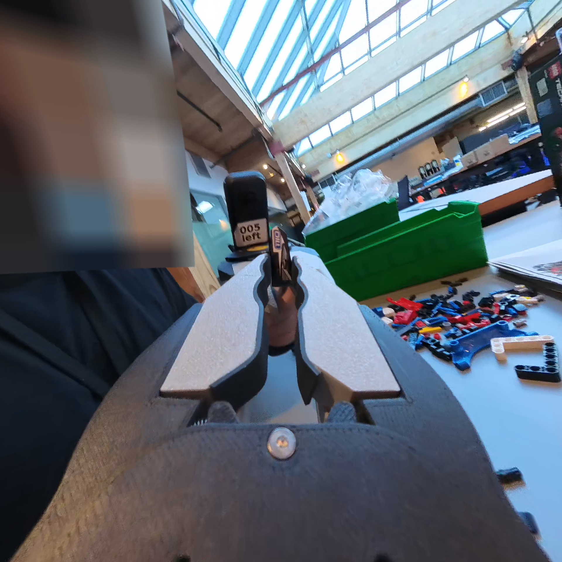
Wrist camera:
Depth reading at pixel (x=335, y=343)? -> Approximately 7.8 centimeters
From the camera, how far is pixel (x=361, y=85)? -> Approximately 456.0 centimeters
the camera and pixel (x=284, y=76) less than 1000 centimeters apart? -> Yep
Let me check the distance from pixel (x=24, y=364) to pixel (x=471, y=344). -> Approximately 39.1 centimeters
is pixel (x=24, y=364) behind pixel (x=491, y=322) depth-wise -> Nope
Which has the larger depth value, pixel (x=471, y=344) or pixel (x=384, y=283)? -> Pixel (x=384, y=283)
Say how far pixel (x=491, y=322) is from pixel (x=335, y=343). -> Approximately 27.4 centimeters
